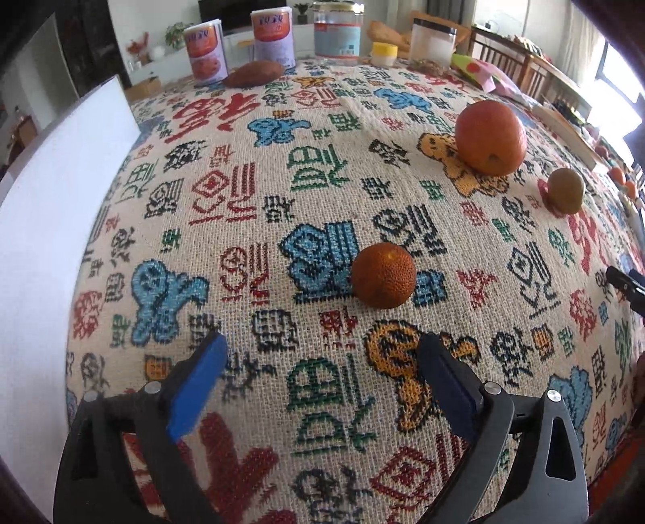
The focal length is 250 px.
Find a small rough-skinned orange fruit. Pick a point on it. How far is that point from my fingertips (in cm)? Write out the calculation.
Where the fingertips would meet: pixel (318, 331), depth ≈ 13.1 cm
Small rough-skinned orange fruit: pixel (383, 275), depth ≈ 10.3 cm
Ahead = object depth - fingertip depth = 10.3 - 13.1 = -2.8 cm
Right of the fingertips ≈ 2.8 cm
Down from the fingertips ≈ -3.1 cm
Total distance = sqrt(ahead^2 + right^2 + down^2) = sqrt((-2.8)^2 + 2.8^2 + (-3.1)^2) = 5.0 cm
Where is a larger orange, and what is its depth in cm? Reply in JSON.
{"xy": [490, 137], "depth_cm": 13.6}
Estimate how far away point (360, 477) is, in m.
0.08
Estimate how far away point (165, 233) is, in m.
0.15
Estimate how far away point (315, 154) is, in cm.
18.1
